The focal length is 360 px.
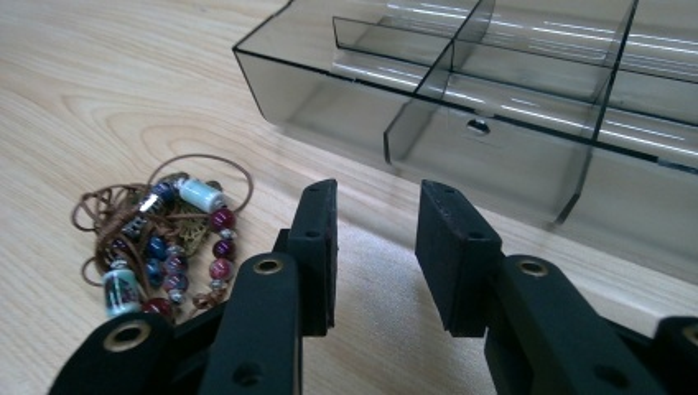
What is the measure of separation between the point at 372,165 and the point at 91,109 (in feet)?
0.552

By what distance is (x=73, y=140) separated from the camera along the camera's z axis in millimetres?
186

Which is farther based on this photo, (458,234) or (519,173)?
(519,173)

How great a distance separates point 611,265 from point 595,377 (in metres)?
0.083

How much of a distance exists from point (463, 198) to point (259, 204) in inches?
3.34

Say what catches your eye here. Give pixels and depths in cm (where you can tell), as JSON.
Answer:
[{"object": "smoky clear compartment box", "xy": [460, 91]}, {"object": "beads", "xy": [155, 239], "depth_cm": 12.8}]

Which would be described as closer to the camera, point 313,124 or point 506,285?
point 506,285

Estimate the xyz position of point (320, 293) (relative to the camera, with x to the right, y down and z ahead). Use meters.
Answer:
(-0.006, 0.020, 0.073)

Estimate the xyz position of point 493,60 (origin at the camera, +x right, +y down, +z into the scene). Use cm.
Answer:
(7.0, -6.7, 17.4)

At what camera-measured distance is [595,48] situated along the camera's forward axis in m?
0.169

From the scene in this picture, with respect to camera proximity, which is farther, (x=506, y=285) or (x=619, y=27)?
(x=619, y=27)

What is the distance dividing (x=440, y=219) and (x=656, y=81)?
14.3 cm

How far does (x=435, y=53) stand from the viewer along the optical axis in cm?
18.6

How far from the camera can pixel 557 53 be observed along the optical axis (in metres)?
0.170

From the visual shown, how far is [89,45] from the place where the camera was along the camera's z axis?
24.8 centimetres

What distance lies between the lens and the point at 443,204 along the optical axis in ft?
0.278

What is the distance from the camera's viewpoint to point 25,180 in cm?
17.3

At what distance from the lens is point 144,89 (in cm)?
20.5
